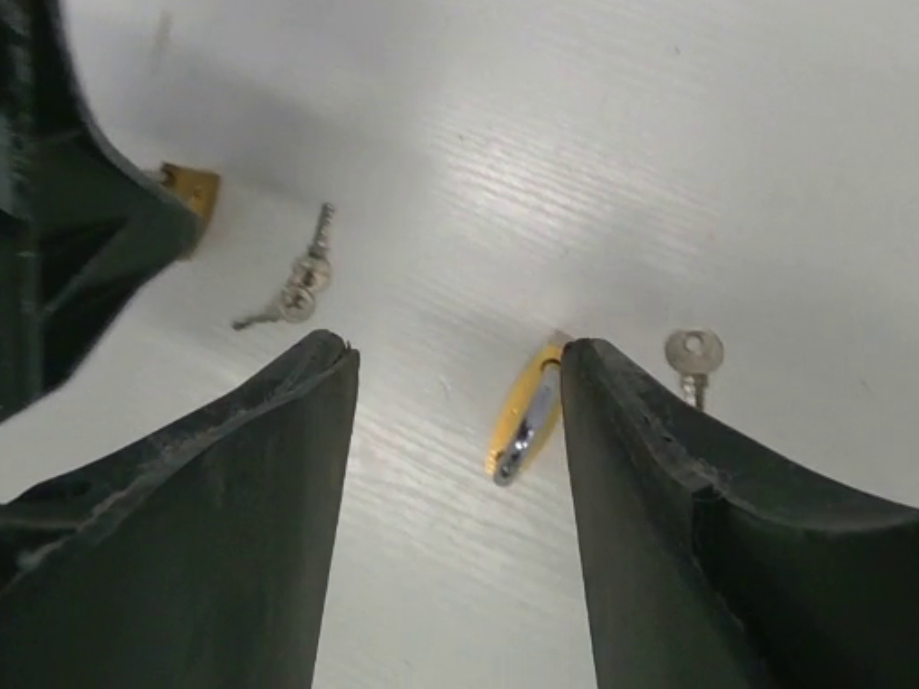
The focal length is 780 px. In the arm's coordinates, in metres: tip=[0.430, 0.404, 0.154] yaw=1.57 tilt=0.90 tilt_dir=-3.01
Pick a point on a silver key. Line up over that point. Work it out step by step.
Silver key: pixel (695, 349)
Going straight down, the gripper lands at: (524, 306)
Gap right in the picture: about 0.061 m
Gap up in the picture: about -0.015 m
Picture right, in the arm's axes = (cos(yaw), sin(yaw)) = (cos(1.57), sin(1.57)) = (0.001, 1.000)
Picture up, in the arm's axes = (-sin(yaw), cos(yaw)) = (-1.000, 0.001)
Move = gap right * picture right + gap up * picture up = 0.061 * (0.001, 1.000) + (-0.015) * (-1.000, 0.001) = (0.015, 0.061) m
New position = tip + move = (0.430, 0.404) + (0.015, 0.061) = (0.445, 0.465) m
Distance to move = sqrt(0.015^2 + 0.061^2) = 0.063 m
Lined up before moving (within 0.02 m)? 0.063 >= 0.02, so no
